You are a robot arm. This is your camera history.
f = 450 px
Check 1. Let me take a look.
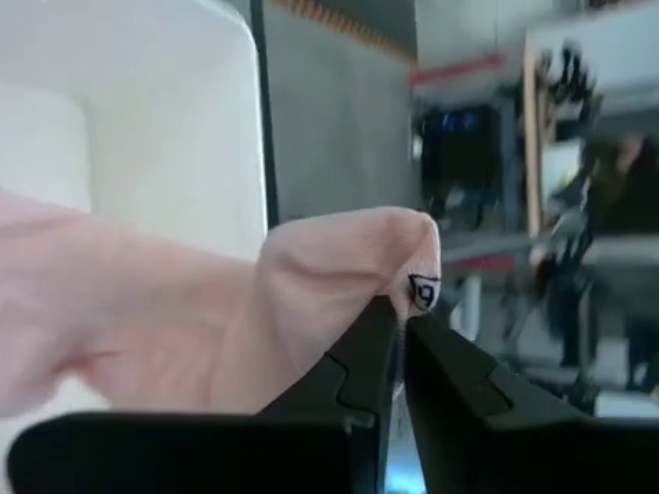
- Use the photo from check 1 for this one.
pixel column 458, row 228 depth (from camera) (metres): 2.89
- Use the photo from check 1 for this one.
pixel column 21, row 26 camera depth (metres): 0.32
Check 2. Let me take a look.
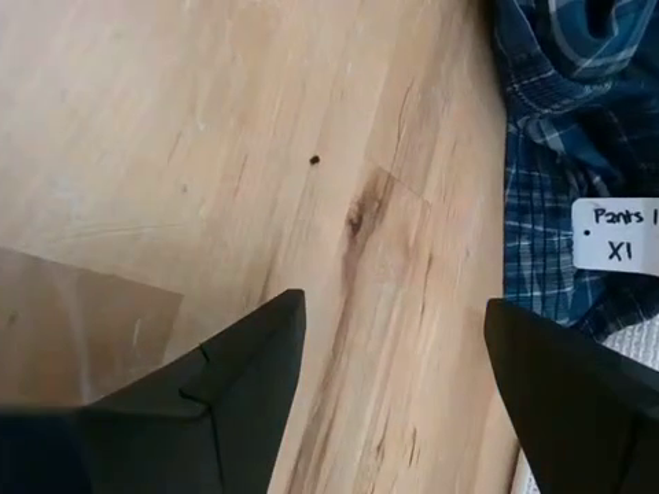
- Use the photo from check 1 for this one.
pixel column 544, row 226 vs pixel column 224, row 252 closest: pixel column 224, row 252
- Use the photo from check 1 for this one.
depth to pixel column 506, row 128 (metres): 2.58
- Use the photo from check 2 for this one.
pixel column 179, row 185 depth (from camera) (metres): 0.10
